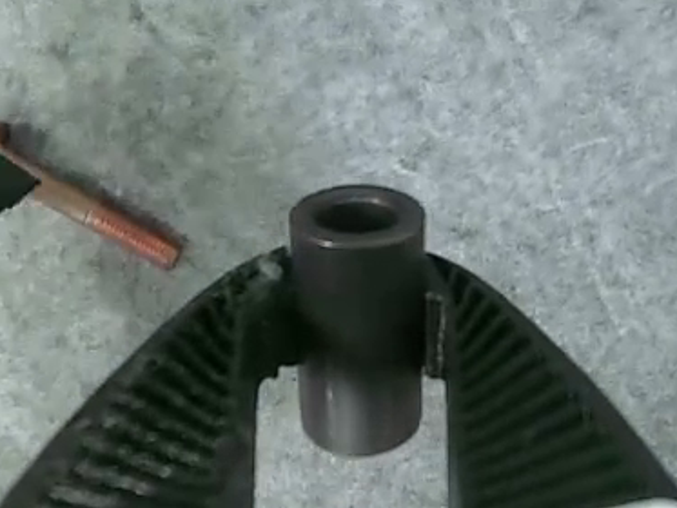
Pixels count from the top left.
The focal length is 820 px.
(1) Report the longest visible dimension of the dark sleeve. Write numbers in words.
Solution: forty-three millimetres
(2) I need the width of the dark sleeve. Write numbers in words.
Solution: nineteen millimetres
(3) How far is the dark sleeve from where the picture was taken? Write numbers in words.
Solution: one hundred nineteen millimetres
